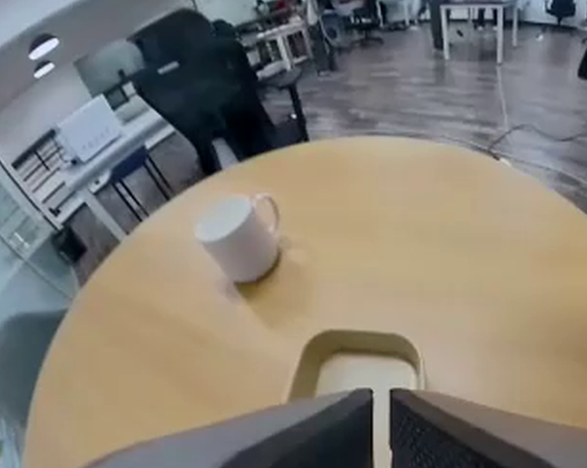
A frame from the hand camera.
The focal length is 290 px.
Of the spot at x=387, y=25 and the spot at x=199, y=302, the camera is farther from the spot at x=387, y=25.
The Euclidean distance from the spot at x=387, y=25 to the spot at x=199, y=302 measures 7.16 m.
From the camera's viewpoint, the farther of the spot at x=371, y=237 and the spot at x=522, y=98 is the spot at x=522, y=98.
Of the two, the spot at x=155, y=148 and the spot at x=473, y=79, the farther is the spot at x=155, y=148.
The spot at x=153, y=239 is at a depth of 0.66 m.
The spot at x=522, y=98 and the spot at x=155, y=148 are 4.64 m apart.
